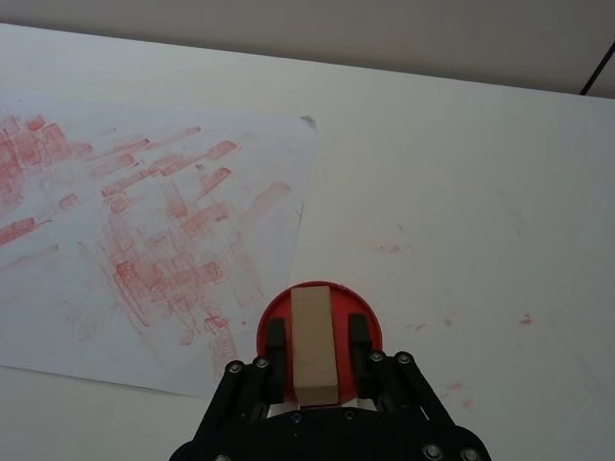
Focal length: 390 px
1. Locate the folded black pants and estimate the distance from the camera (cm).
I can't see the folded black pants here.
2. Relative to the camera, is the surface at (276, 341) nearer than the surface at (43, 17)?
yes
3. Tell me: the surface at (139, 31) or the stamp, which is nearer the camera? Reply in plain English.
Looking at the surface at (139, 31) and the stamp, what sits nearer the lens is the stamp.
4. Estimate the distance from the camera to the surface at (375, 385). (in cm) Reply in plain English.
The z-distance from the camera to the surface at (375, 385) is 12.5 cm.
